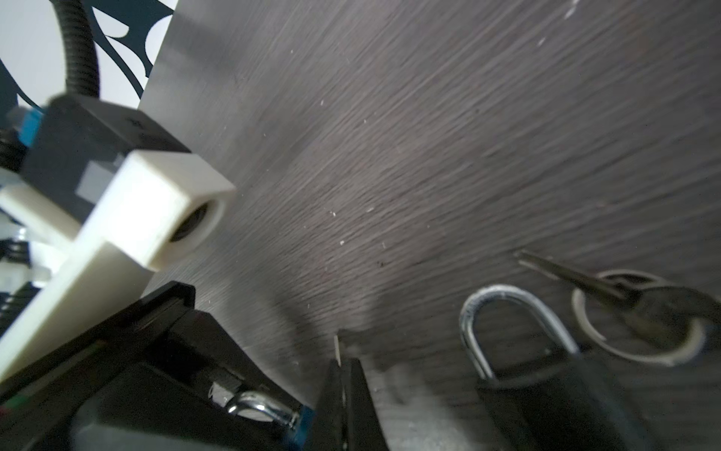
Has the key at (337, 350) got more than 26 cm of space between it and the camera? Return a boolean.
False
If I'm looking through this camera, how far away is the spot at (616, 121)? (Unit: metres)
0.067 m
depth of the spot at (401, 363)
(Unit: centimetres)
10.2 cm
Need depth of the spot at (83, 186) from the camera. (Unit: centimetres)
6.9 cm
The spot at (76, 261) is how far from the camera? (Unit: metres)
0.072 m
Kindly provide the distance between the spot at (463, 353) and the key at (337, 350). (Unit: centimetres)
5.8 cm
